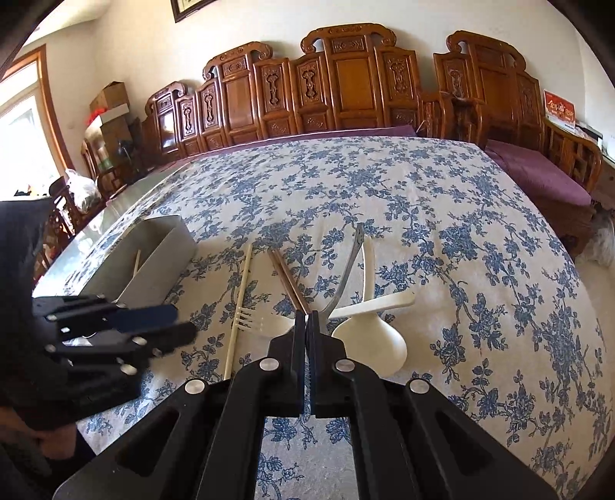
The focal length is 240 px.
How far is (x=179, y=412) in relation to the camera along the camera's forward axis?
0.168ft

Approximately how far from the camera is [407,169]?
0.389m

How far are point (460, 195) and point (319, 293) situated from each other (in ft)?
0.894

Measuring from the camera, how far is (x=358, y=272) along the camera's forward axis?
229mm

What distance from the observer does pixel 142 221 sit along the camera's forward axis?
0.313m

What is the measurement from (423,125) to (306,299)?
1.056m

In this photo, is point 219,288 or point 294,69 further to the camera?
point 294,69

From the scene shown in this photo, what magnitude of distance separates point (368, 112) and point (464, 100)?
590 mm

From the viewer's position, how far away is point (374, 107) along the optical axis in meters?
1.008

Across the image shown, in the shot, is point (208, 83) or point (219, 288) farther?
point (208, 83)

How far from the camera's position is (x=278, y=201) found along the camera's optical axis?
36.8 centimetres

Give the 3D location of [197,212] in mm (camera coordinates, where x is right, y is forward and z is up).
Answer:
(-206, 409, 89)

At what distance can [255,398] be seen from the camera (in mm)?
61

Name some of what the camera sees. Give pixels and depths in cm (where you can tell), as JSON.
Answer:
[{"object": "metal spoon", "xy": [348, 269], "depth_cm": 23.4}, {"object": "white plastic spoon", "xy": [371, 339], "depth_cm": 15.4}, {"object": "purple-cushioned bench", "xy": [538, 173]}]

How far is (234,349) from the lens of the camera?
0.620 ft

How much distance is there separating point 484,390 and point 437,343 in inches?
2.27

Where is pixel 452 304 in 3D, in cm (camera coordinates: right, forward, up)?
(13.0, 17.9, -4.0)

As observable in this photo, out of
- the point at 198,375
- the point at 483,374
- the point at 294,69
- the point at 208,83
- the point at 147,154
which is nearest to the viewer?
the point at 483,374
